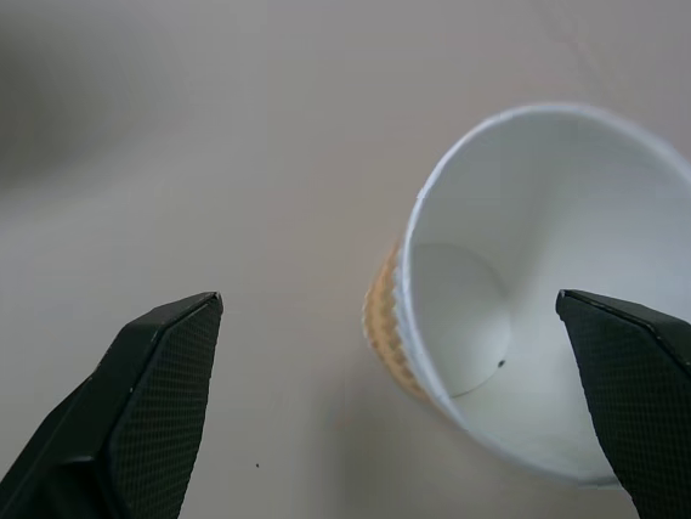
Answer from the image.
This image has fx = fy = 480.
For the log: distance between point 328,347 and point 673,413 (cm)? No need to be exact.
Approx. 11 cm
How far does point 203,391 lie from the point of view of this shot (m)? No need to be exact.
Approx. 0.09 m
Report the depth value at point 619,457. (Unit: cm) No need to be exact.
Approx. 8 cm
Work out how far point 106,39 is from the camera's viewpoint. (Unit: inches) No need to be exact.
Approx. 7 in
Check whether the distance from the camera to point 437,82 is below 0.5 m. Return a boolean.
True
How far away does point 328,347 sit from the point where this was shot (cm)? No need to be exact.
Approx. 17 cm
